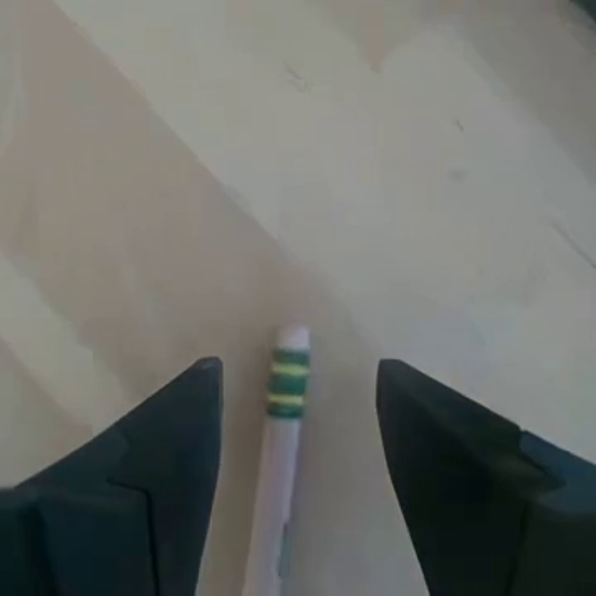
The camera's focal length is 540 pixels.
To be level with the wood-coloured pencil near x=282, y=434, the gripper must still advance 0.6 centimetres.
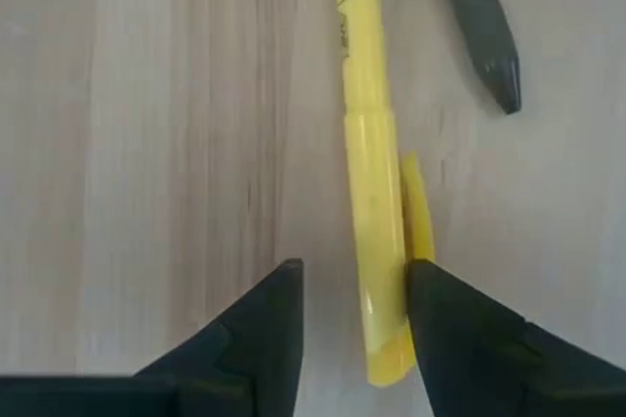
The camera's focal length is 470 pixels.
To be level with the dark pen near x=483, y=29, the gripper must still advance 1.2 centimetres.
